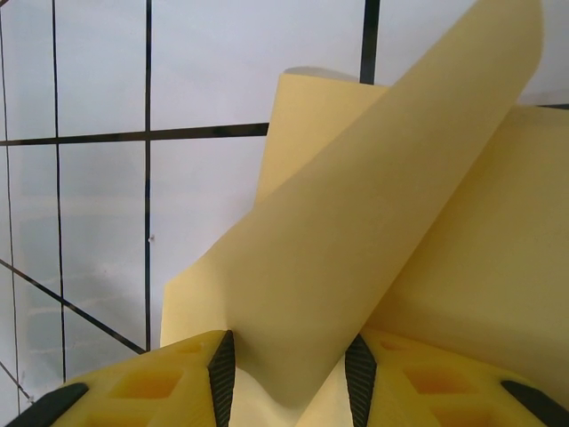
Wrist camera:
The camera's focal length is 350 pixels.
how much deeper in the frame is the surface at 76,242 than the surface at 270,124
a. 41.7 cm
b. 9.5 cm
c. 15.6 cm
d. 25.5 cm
b

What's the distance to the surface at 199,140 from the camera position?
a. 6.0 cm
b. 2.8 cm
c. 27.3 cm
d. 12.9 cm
d

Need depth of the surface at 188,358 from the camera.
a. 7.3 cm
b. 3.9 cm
a

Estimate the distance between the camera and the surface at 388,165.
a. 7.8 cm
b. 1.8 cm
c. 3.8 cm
a

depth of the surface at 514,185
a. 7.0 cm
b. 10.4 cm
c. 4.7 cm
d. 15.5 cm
a

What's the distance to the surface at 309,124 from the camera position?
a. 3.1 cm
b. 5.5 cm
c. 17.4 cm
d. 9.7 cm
d

